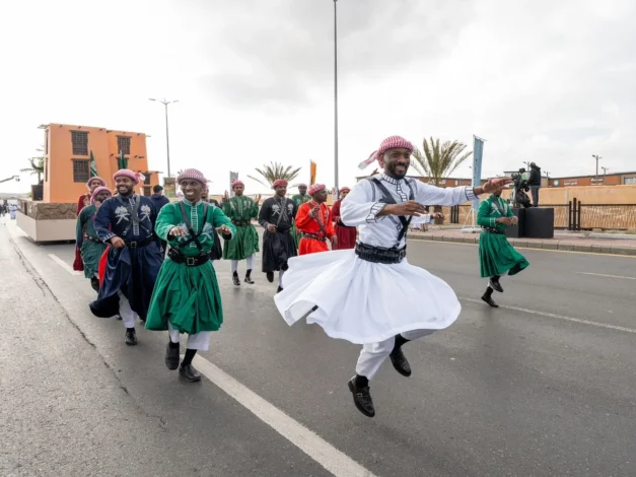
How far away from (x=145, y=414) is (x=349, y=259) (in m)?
1.84

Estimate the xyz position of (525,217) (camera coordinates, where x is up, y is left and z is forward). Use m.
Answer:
(0.75, -7.51, 17.52)

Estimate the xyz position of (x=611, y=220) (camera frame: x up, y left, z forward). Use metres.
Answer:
(0.73, -12.02, 19.71)

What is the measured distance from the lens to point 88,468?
2.91 meters

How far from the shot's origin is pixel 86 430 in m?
3.40

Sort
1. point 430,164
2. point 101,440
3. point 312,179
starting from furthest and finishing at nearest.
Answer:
point 430,164, point 312,179, point 101,440

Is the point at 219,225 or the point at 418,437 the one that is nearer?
the point at 418,437

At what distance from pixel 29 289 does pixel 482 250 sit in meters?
7.76

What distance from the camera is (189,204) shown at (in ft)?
15.2

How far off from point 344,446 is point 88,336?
3993 millimetres

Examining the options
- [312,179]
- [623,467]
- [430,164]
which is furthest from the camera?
[430,164]

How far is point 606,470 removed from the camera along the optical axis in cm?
266

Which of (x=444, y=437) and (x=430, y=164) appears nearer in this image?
(x=444, y=437)

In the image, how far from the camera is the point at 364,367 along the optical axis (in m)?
3.52

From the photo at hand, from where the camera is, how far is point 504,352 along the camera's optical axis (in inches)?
188

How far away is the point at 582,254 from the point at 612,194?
11758 millimetres

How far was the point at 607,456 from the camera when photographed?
2.81 metres

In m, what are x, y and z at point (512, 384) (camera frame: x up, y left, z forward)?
(-1.18, -1.58, 3.95)

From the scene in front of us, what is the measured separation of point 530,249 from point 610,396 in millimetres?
12176

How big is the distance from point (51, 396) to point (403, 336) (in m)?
2.82

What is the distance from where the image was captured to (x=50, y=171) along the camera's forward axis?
22.8 m

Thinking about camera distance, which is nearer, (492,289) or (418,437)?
(418,437)

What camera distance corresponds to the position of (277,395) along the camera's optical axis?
3.87 m
